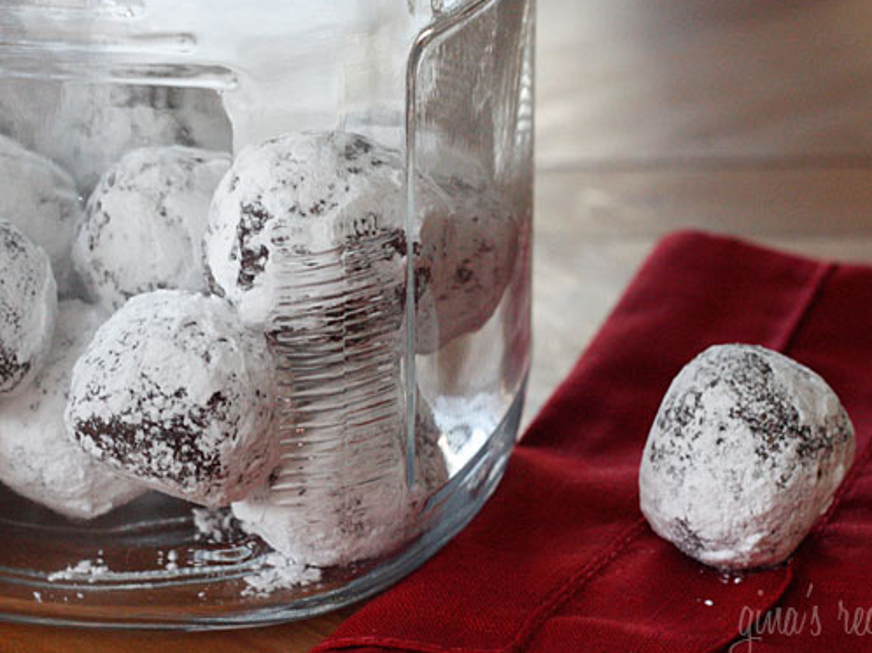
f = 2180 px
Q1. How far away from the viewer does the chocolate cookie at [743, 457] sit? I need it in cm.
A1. Somewhere near 33.3cm.

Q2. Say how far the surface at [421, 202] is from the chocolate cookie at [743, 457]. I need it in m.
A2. It's about 0.063m.

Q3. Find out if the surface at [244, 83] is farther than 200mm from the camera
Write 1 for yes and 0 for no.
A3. 1

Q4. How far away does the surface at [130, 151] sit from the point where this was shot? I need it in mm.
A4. Close to 324mm.

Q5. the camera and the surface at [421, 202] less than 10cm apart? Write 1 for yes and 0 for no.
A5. 0

